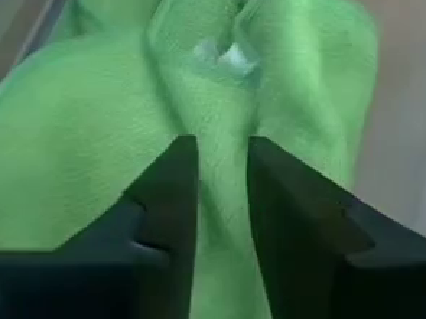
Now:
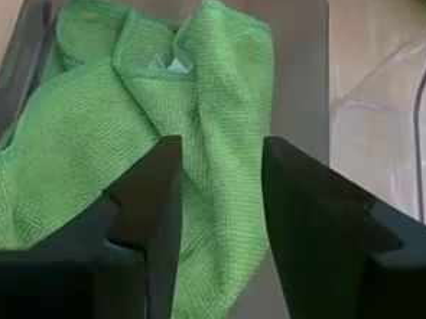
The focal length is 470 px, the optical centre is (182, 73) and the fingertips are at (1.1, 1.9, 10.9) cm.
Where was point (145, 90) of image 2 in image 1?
[183, 84]
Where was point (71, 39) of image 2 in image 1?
out of view
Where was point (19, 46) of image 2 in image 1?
out of view
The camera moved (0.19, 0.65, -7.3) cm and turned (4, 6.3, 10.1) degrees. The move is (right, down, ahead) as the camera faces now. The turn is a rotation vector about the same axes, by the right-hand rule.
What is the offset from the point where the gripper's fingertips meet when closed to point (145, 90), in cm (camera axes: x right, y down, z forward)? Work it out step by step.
Match in image 1: (183, 84)
Lens distortion: small
Without the rotation = (183, 84) rotated by (-4, -6.3, -10.1) degrees = (136, 121)
Disparity in y = 121 - 90 = 31 px
Pixels from centre = 121 - 73 = 48 px
Depth = (focal length * move down - pixels from centre * move ahead) / disparity = (470 * 0.65 - 48 * (-7.3)) / 31 = (305.5 - (-350.4)) / 31 = 655.9 / 31 = 21.2 cm
Right of the camera = (x - centre x) * depth / focal length = (145 - 182) * 21.2 / 470 = -1.7 cm
Down from the camera = (y - centre y) * depth / focal length = (90 - 73) * 21.2 / 470 = 0.8 cm
From the fingertips = (right, down, depth) - fingertips = (-1.7, 0.8, 21.2) - (1.1, 1.9, 10.9) = (-2.8, -1.1, 10.3) cm
Would closing now pinch that exact spot? no
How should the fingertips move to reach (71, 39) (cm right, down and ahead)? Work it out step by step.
Match in image 1: out of view, so can't triangulate
Depth ~ 25.3 cm
Right of the camera = (x - centre x) * depth / focal length = (71 - 182) * 25.3 / 470 = -6.0 cm
Down from the camera = (y - centre y) * depth / focal length = (39 - 73) * 25.3 / 470 = -1.8 cm
From the fingertips = (right, down, depth) - fingertips = (-6.0, -1.8, 25.3) - (1.1, 1.9, 10.9) = (-7.1, -3.7, 14.4) cm
Would closing now pinch that exact spot? no
